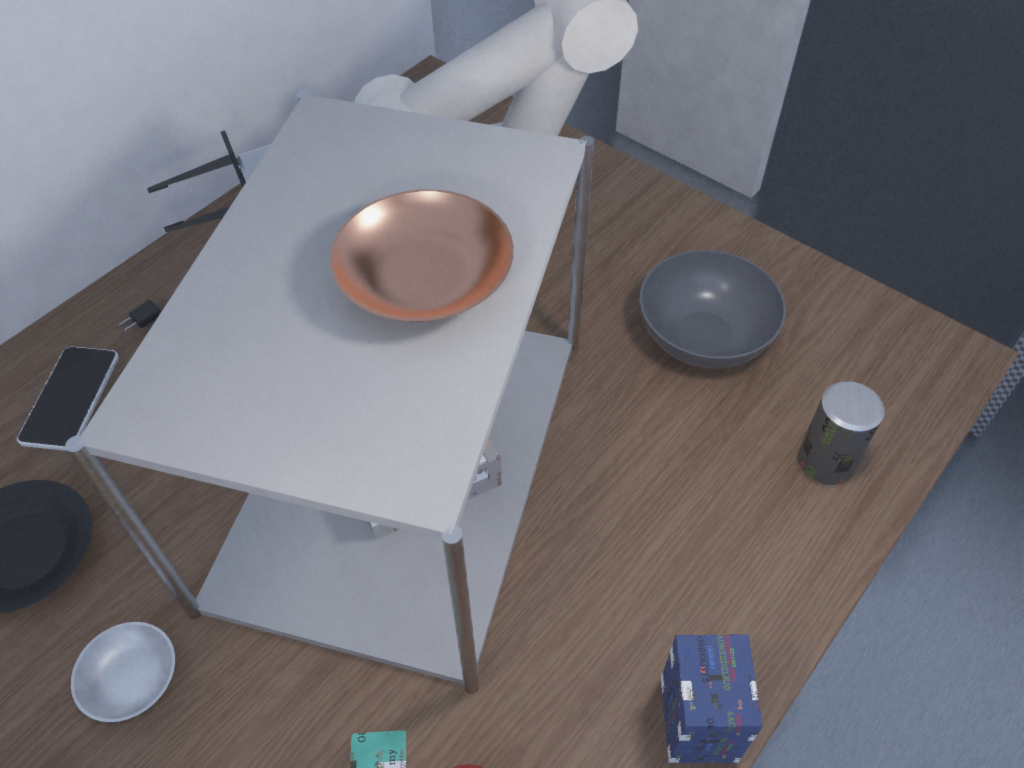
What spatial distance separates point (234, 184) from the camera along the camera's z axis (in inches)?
55.18

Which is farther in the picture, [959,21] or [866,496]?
[959,21]

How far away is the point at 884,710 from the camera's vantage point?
1.586 m

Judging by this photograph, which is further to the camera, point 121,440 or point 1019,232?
point 1019,232

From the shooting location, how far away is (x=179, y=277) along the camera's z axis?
1293 mm

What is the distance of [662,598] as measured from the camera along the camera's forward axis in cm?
100.3

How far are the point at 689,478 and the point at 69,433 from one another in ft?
2.456

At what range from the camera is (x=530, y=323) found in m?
1.237

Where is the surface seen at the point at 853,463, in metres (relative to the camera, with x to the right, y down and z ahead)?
(0.385, 0.090, 1.047)

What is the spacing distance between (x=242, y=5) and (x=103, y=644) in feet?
2.719

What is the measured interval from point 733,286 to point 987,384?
33.7 centimetres

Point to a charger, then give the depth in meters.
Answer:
(142, 315), 1.231 meters

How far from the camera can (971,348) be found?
1205mm

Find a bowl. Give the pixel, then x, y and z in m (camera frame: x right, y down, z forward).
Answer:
(122,672), at (-0.401, 0.297, 0.956)

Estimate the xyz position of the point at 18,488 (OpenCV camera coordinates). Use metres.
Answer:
(-0.569, 0.120, 1.072)

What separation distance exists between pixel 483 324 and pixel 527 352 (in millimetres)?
393

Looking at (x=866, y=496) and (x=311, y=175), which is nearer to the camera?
(x=311, y=175)

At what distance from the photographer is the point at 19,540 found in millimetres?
1048

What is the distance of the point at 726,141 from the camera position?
7.487 feet
